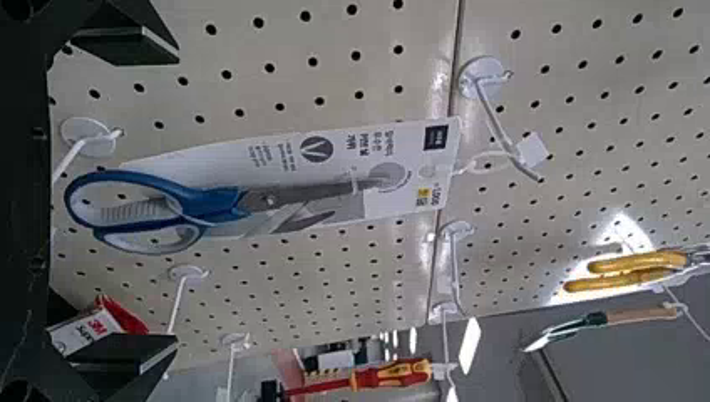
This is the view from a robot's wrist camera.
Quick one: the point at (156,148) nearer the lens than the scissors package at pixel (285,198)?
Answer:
No
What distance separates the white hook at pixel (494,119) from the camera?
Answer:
About 0.234 m from the camera.
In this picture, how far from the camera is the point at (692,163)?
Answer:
The camera is 0.361 m from the point at (692,163).
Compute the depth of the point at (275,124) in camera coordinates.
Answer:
Depth: 0.272 m.
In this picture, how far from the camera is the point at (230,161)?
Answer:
Approximately 0.189 m.
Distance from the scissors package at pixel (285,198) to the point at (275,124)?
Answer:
It comes to 0.087 m.
